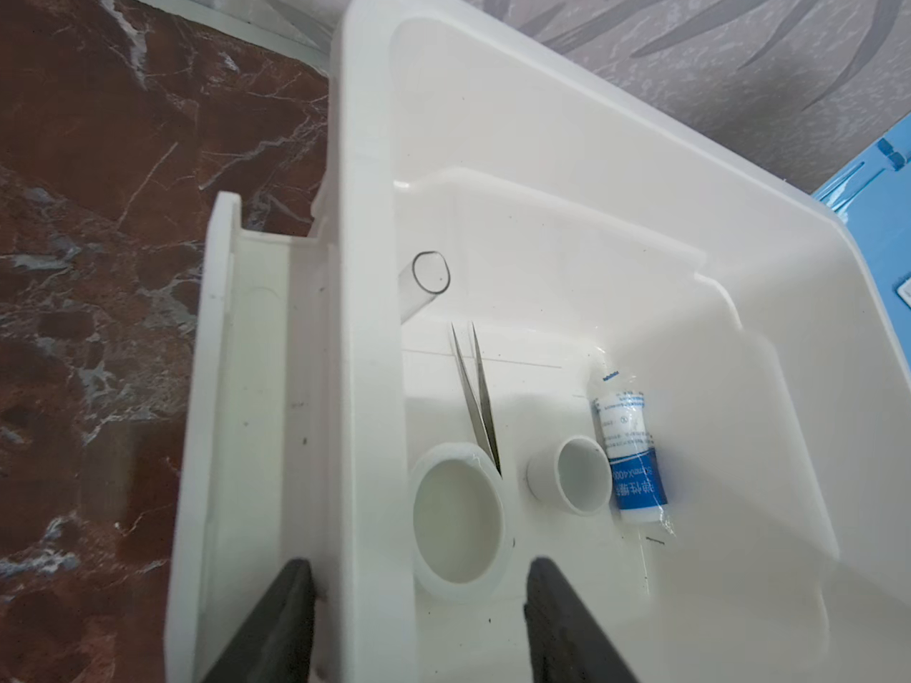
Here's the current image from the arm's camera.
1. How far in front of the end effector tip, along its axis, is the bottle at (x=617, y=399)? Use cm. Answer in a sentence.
The bottle at (x=617, y=399) lies ahead of the gripper tips, along the gripper axis, by 21.0 cm.
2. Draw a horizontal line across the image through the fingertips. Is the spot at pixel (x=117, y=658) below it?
Yes.
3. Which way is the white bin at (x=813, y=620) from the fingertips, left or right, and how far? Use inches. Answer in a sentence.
To line the gripper up with the white bin at (x=813, y=620), it needs to move 7.9 in to the right.
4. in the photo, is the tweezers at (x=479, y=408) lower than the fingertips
No.
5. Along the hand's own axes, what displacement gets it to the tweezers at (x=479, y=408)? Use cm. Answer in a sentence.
The TCP reaches the tweezers at (x=479, y=408) after a tool-frame translation of 3.6 cm to the right, 8.2 cm down and 16.2 cm forward.
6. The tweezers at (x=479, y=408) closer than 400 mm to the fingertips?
Yes
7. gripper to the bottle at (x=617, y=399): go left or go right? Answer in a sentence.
To bring the tool in line with the bottle at (x=617, y=399), nudge it right.
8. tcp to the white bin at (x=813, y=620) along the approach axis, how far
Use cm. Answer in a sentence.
Counting only the direction the gripper points, the white bin at (x=813, y=620) is ahead of the jaw tips by 8.9 cm.
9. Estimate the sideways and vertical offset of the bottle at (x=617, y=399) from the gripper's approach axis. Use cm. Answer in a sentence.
In the tool frame, pointing the fingers straight at the bottle at (x=617, y=399) calls for a shift of 13.9 cm to the right and 11.2 cm down.
